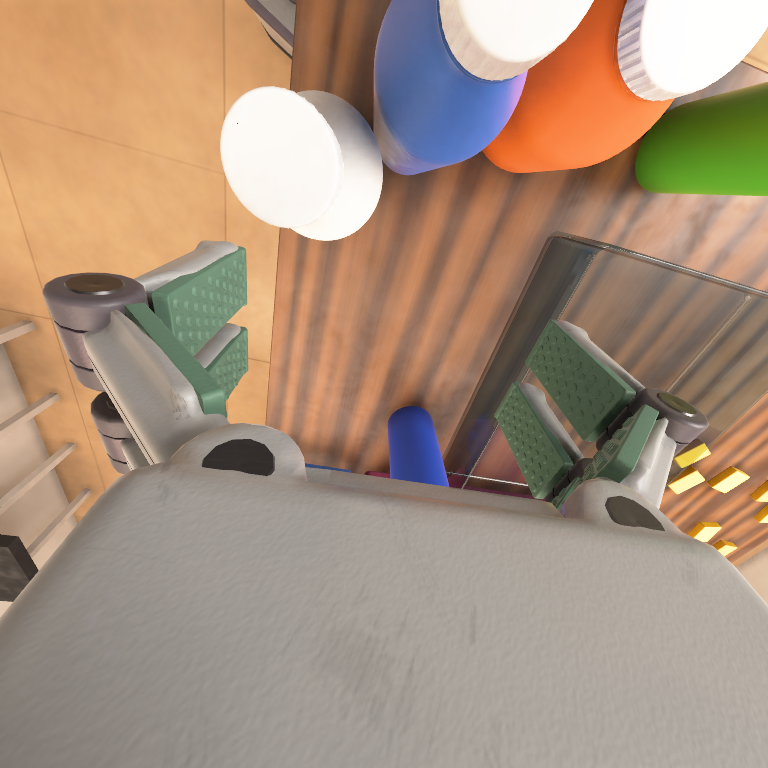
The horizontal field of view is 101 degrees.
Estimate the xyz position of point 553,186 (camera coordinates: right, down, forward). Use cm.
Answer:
(17.1, -20.0, 32.0)

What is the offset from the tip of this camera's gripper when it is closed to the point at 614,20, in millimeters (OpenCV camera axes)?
(107, -158, 23)

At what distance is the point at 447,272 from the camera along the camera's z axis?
1.187ft

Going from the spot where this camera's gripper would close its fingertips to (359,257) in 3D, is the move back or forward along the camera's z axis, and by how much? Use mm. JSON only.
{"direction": "forward", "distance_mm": 222}

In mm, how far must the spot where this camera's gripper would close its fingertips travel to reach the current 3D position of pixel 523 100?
197

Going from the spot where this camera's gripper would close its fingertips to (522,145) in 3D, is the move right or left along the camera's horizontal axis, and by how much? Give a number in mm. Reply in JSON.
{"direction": "right", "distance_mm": 96}

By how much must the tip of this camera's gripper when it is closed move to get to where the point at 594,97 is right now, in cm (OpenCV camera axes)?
(11.2, -14.1, 4.5)

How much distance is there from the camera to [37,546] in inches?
53.29

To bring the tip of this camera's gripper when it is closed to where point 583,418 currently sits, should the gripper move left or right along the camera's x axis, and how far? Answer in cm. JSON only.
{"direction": "right", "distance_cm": 5.9}

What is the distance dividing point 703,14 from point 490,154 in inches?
6.60

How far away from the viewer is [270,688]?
2.3 cm

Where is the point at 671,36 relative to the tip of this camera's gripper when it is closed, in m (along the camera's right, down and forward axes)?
(0.121, -0.134, 0.009)

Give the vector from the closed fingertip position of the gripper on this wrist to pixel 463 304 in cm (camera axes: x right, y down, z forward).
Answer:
(9.3, -8.0, 25.4)

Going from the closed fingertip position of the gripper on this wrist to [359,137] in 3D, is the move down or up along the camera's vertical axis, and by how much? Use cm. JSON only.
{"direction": "up", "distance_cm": 9.1}

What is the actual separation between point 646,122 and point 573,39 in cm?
6.7

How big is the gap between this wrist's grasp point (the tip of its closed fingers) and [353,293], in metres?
0.263

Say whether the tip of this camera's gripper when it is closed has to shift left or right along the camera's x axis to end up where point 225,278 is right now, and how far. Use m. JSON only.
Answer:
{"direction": "left", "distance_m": 0.051}

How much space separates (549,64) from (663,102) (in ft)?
0.216

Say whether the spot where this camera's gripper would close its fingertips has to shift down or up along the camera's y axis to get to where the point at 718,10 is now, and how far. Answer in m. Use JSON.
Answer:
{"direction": "up", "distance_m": 0.141}

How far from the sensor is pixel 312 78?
0.893ft
